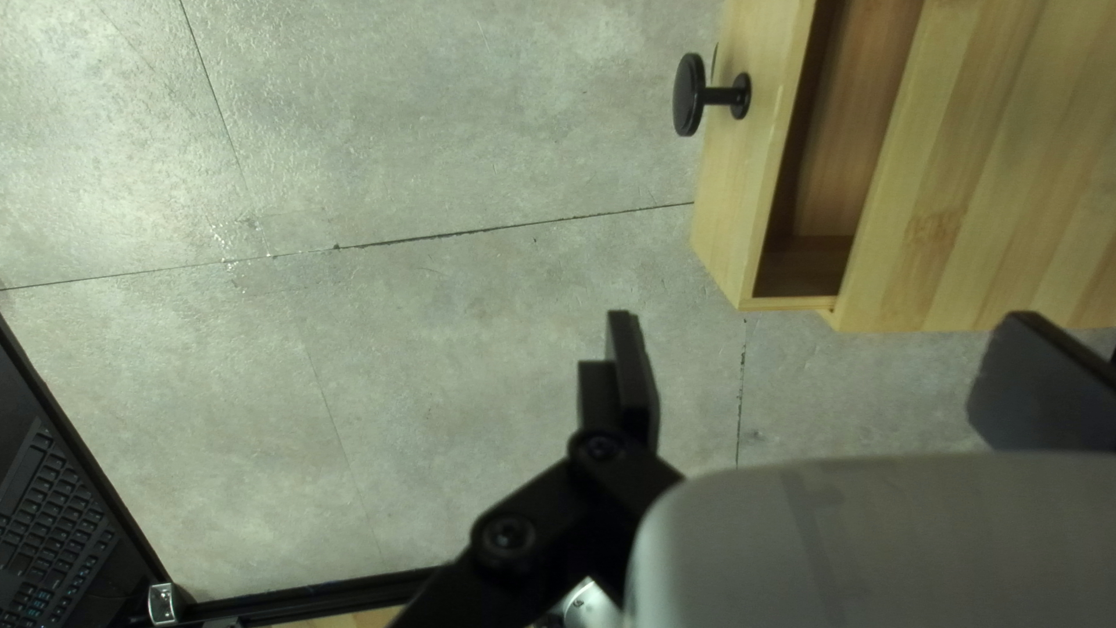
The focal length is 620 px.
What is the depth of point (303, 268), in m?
0.388
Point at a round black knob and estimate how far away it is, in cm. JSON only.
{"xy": [688, 96], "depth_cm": 23.4}
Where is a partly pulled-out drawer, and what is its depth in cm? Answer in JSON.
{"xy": [719, 197], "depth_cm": 27.5}
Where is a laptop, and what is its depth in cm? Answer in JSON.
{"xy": [52, 536], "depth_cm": 69.1}
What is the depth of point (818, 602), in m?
0.064
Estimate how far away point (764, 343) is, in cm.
45.6
